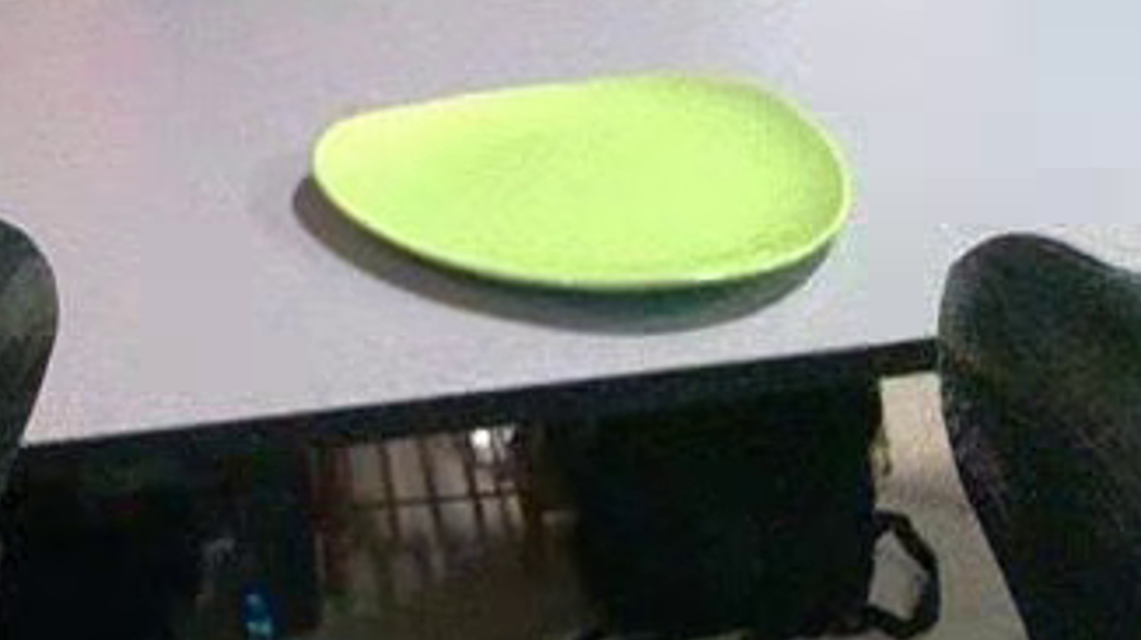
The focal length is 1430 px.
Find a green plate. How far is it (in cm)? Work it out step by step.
Location: (589, 180)
Endpoints: (313, 187), (852, 187)
Apparent size = 852 − 313 = 539 px
Real size ≈ 20.3 cm
Distance from the camera = focal length × real size / apparent size = 1430 × 20.3 / 539 = 53.9 cm
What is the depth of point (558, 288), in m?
0.475
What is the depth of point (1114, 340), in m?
0.083
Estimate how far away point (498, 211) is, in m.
0.534
